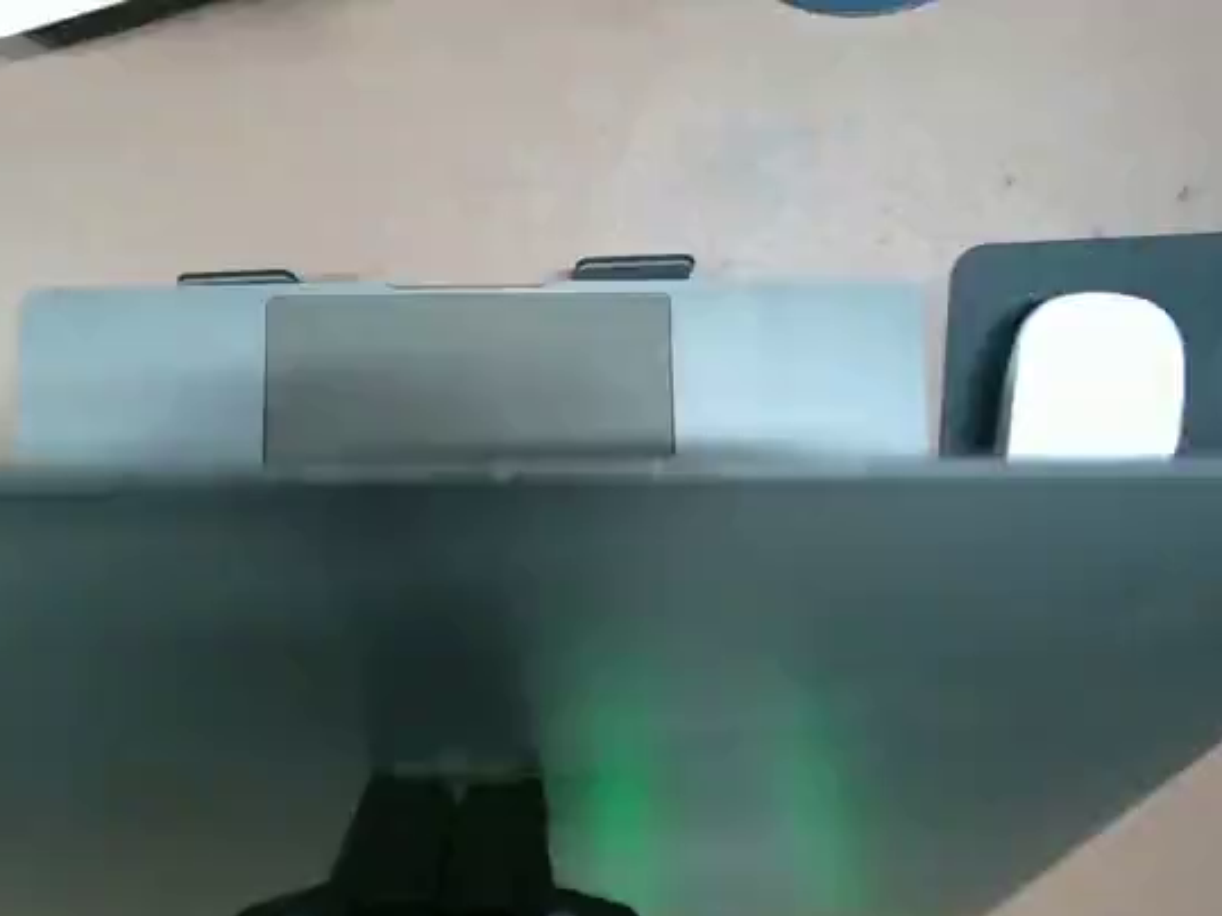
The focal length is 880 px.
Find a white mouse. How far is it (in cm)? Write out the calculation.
Location: (1096, 372)
Opposite edges: (1007, 376), (1184, 376)
Size in the image = 1184 − 1007 = 177 px
Physical size ≈ 5.9 cm
Distance = focal length × physical size / size in the image = 880 × 5.9 / 177 = 29.3 cm
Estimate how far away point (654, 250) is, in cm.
31.2
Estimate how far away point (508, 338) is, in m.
0.290
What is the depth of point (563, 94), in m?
0.300
